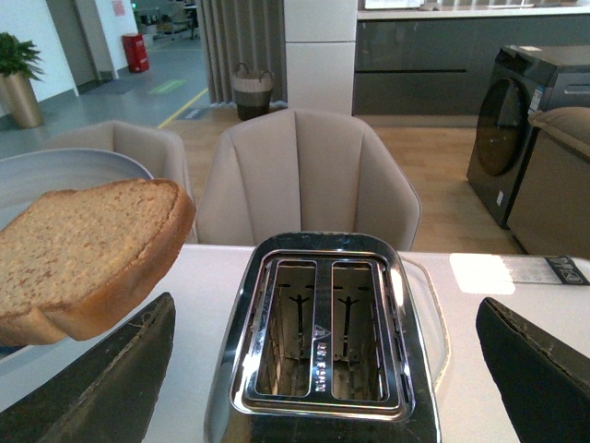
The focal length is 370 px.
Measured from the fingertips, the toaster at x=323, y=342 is 0.19 m away.
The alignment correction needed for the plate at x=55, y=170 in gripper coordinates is 0.20 m left and 0.04 m down.
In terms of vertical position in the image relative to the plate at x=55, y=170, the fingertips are further down.
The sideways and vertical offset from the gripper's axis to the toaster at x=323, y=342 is 0.01 m right and 0.15 m down.
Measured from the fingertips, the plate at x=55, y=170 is 0.29 m away.
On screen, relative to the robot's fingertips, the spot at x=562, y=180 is higher.
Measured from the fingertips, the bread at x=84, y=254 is 0.15 m away.
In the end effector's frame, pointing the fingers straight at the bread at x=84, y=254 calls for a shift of 0.12 m left and 0.04 m down.
